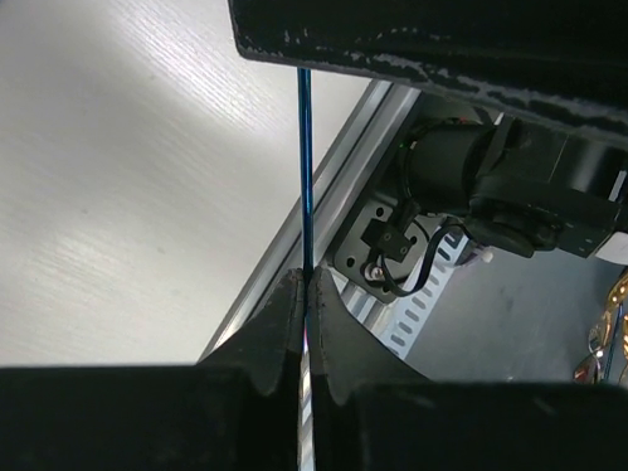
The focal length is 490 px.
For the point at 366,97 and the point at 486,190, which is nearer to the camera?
the point at 486,190

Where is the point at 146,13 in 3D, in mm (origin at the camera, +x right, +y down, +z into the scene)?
(-85, -113, 242)

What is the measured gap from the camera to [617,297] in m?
0.546

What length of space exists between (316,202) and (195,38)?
0.414 feet

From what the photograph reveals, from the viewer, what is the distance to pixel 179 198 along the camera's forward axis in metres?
0.273

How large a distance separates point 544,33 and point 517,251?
22.2 centimetres

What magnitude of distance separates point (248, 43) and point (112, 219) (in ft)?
0.676

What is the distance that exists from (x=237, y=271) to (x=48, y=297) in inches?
4.11

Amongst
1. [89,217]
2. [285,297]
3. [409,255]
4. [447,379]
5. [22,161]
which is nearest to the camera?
[447,379]

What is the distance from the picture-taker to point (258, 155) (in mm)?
293

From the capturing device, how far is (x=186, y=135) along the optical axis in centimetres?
26.7

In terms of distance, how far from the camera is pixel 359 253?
0.339 m

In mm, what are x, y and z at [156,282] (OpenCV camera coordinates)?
(-89, 26, 276)

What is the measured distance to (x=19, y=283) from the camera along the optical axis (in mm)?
238

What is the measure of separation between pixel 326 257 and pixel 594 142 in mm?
171

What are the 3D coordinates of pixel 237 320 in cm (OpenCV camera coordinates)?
(-4.8, 5.3, 31.0)

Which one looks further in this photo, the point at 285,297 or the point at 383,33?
the point at 285,297

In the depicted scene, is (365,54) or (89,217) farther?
(89,217)

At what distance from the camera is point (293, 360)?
82 mm

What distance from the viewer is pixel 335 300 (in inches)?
4.51

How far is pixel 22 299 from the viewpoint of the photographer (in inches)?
9.43

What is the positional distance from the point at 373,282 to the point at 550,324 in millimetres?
251

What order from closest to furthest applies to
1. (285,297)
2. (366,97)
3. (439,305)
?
(285,297), (366,97), (439,305)
